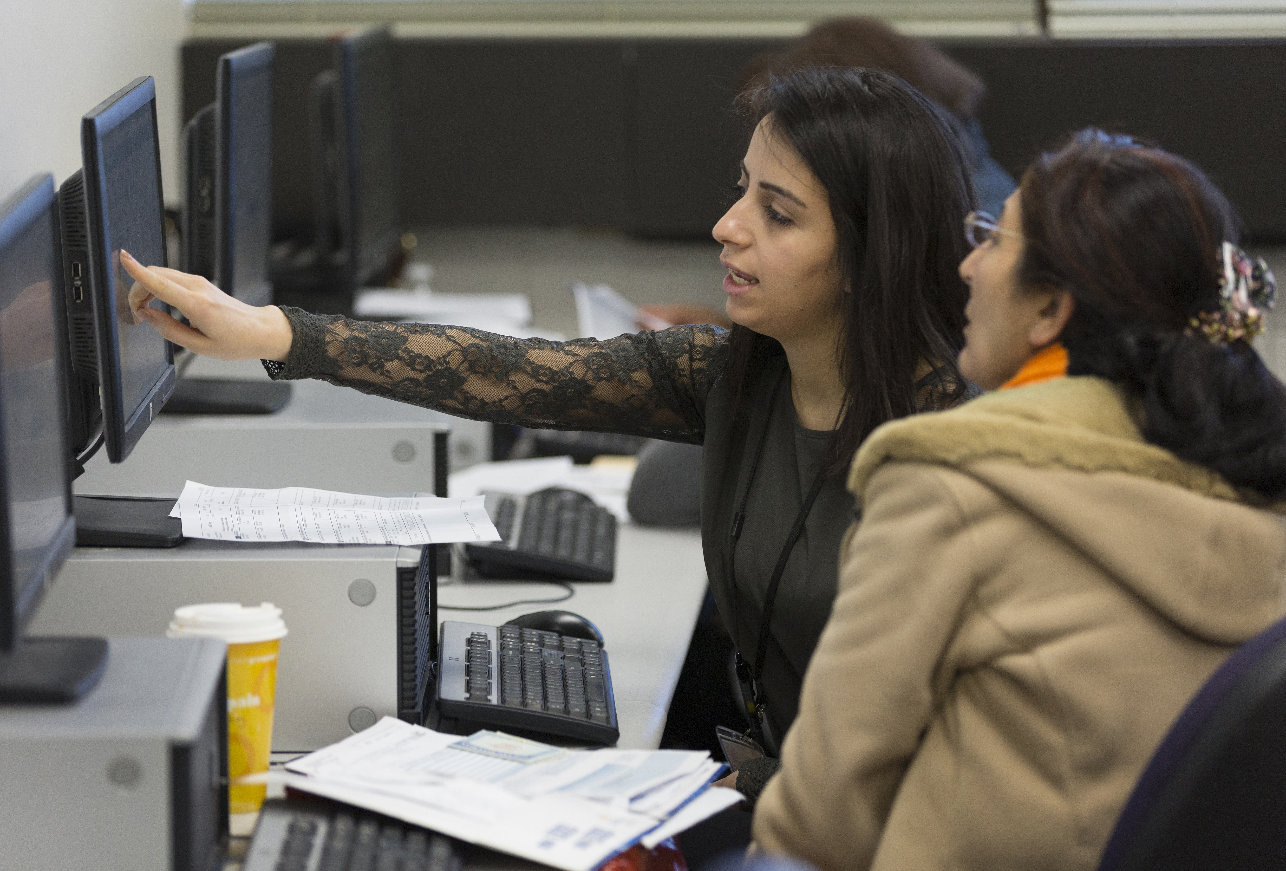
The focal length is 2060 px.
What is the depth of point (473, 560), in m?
2.243
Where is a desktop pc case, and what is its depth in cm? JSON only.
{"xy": [316, 605], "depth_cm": 167.0}
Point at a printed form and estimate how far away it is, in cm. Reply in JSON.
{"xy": [329, 517], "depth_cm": 177.0}
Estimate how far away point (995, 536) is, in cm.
144.5
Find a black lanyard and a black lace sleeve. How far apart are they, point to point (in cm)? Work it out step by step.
Black lanyard: at (769, 596), depth: about 188.8 cm
Black lace sleeve: at (520, 372), depth: about 199.9 cm
Difference in the image plane: about 31.5 cm
Depth difference = 199.9 - 188.8 = 11.1 cm
Distance = sqrt(difference in the image plane^2 + depth difference^2) = sqrt(31.5^2 + 11.1^2) = 33.4 cm
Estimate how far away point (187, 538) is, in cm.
170.6
